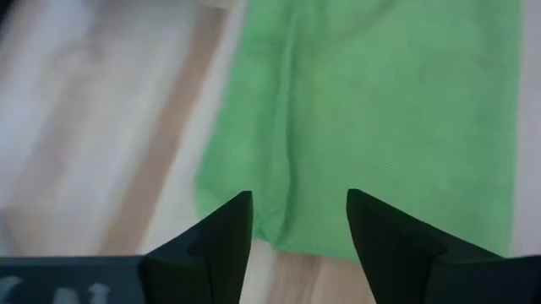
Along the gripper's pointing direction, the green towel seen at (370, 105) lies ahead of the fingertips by 11 cm.
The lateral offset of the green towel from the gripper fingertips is 6 cm to the right.
